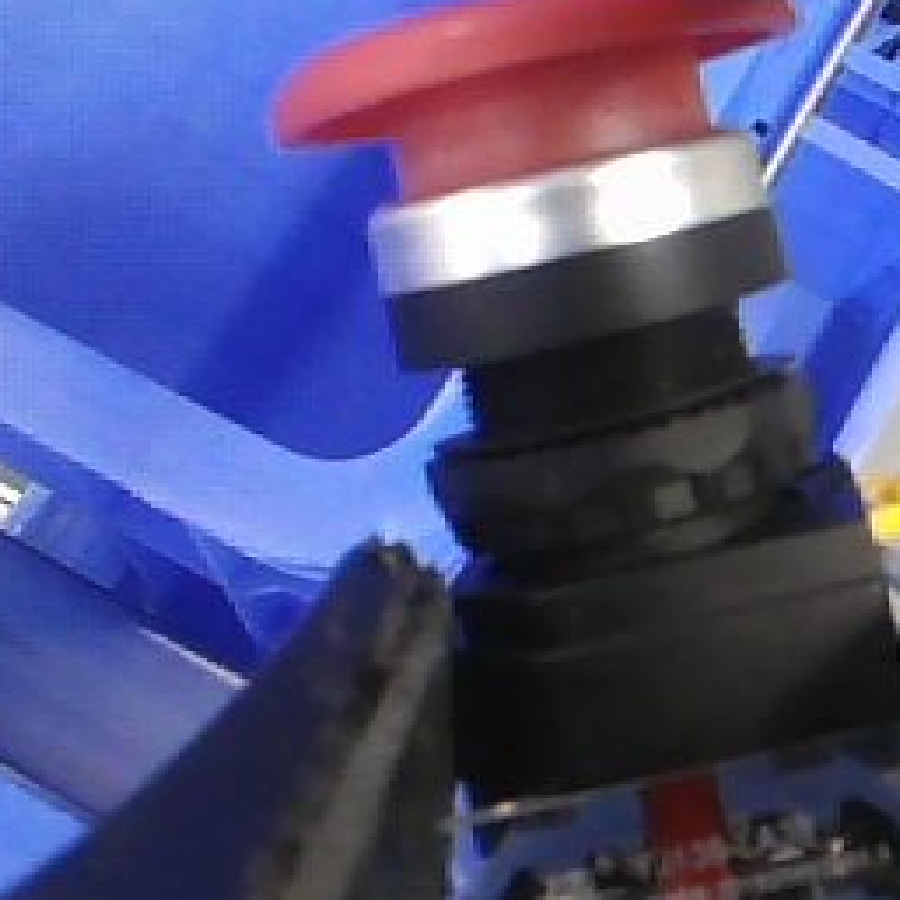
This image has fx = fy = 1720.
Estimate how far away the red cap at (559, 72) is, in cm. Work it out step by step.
True span ~ 3.7 cm
Opposite edges: (279, 135), (792, 21)
Apparent span = sqrt((792 - 279)**2 + (135 - 21)**2) = 526 px
Depth = focal length * true span / apparent span = 1720 * 3.7 / 526 = 12.1 cm
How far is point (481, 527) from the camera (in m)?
0.12
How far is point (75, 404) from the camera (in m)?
0.26
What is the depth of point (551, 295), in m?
0.11
